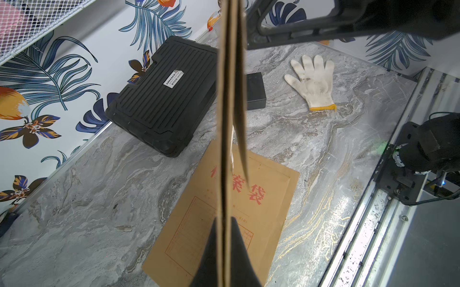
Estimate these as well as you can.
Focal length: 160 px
After spinning the image half a turn, is the white glove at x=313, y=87 on the right-hand side?
[A] no
[B] yes

[A]

To push the white glove aside, should the gripper travel along the left or right part of the frame?
[A] left
[B] right

[B]

